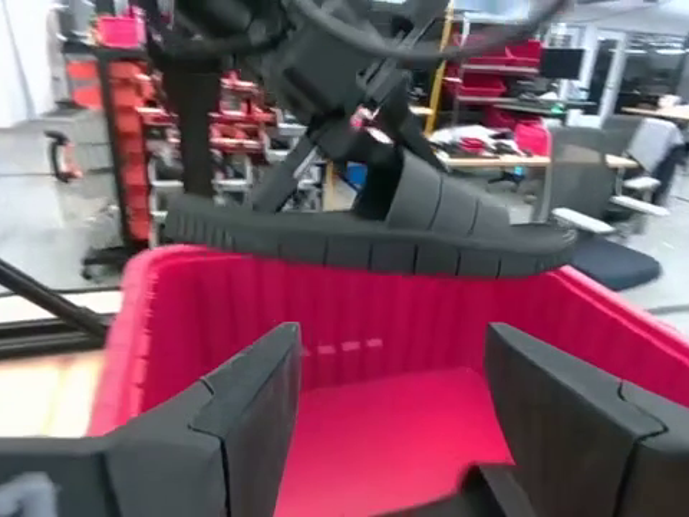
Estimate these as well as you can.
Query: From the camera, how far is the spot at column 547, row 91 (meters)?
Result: ~4.24 meters.
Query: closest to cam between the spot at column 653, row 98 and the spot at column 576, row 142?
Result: The spot at column 576, row 142.
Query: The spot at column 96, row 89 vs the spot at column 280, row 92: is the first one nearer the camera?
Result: No.
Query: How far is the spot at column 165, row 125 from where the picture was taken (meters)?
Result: ~2.12 meters.
